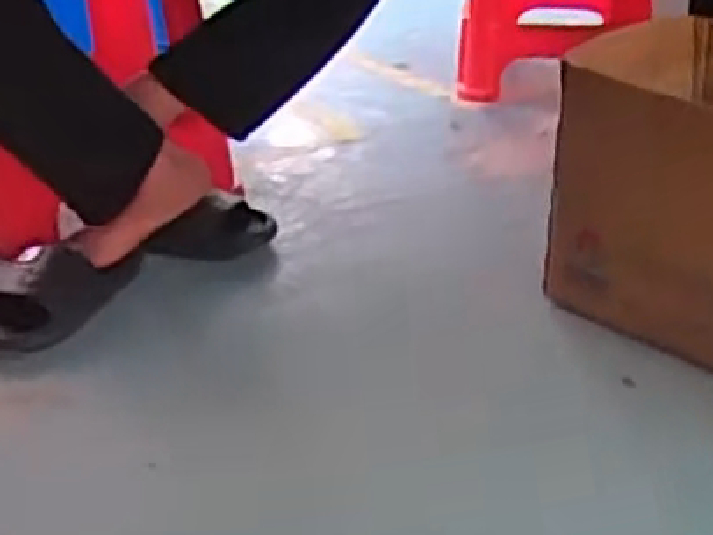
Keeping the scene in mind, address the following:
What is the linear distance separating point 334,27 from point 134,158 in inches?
12.23

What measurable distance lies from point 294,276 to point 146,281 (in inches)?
7.49

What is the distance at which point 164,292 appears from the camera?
1.35 meters

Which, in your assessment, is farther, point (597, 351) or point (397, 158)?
point (397, 158)

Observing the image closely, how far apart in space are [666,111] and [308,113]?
2.562 feet

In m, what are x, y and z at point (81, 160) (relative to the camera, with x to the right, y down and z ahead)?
(-0.317, -0.126, 1.295)

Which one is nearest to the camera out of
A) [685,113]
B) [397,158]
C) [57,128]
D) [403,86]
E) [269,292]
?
[685,113]

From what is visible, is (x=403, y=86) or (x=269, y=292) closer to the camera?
(x=269, y=292)

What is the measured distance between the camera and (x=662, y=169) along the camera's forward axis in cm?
110.9

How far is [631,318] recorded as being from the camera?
1185 mm

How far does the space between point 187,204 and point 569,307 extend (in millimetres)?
507

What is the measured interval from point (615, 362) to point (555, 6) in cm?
111.1

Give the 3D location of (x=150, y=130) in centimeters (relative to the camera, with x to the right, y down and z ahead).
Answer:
(-24.3, -16.4, 131.6)

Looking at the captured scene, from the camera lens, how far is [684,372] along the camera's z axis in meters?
1.15

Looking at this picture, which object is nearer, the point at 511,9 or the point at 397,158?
the point at 397,158

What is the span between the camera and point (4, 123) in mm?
1236

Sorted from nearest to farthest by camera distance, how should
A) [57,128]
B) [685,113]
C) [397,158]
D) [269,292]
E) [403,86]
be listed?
[685,113] → [57,128] → [269,292] → [397,158] → [403,86]

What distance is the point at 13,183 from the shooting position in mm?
1431

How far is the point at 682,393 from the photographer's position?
1.12 m

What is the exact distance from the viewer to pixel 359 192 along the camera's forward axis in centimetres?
159.2

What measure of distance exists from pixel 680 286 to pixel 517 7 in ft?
3.63

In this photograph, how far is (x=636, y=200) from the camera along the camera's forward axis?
113.5 centimetres

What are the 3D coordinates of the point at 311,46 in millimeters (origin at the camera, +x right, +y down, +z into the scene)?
(-58, -291, 1432)
